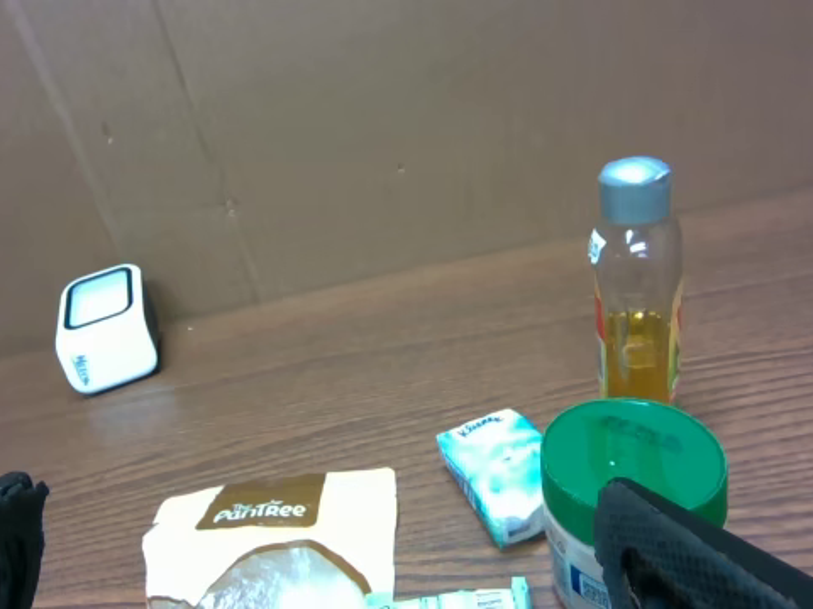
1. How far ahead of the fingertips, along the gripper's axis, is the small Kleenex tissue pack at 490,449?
17.7 centimeters
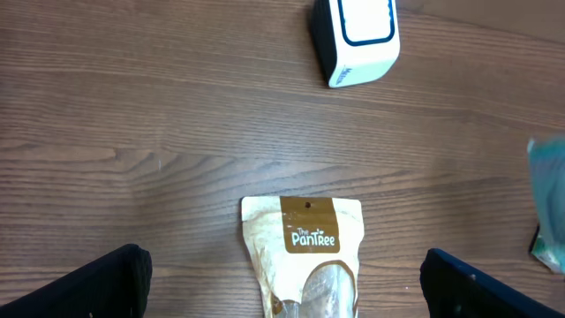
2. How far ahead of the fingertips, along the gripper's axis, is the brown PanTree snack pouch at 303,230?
17.8 centimeters
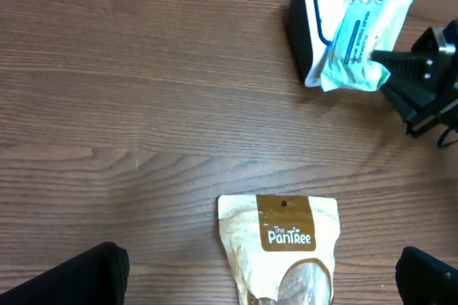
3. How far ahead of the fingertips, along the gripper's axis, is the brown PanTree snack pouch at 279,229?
17.8 centimeters
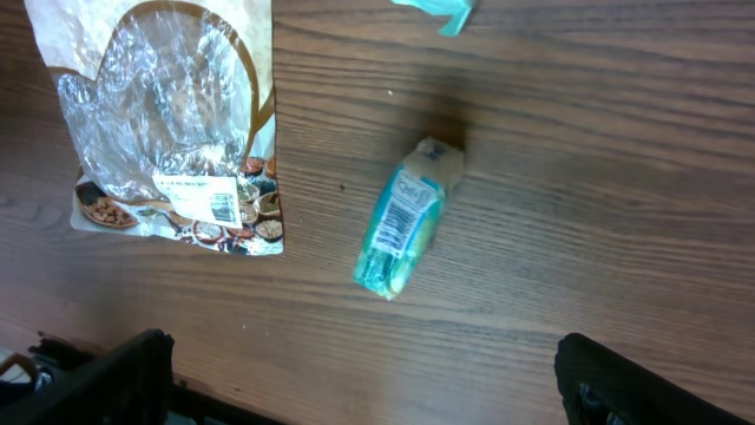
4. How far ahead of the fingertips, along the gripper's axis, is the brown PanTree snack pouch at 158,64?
15.2 centimeters
